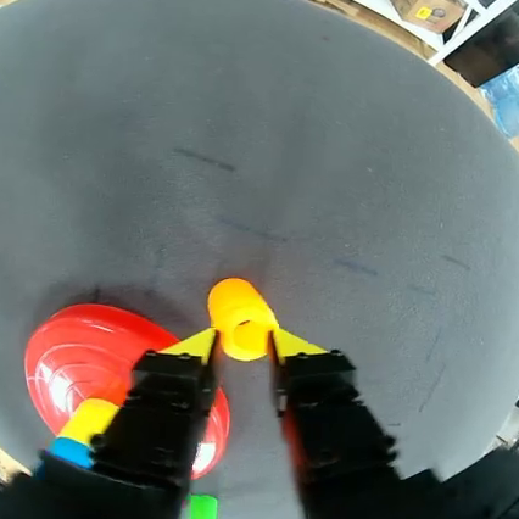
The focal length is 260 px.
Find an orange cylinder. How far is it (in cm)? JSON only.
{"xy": [243, 319], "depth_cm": 10.9}
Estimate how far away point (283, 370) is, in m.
0.085
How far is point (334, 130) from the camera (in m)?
0.158
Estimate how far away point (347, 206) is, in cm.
16.0
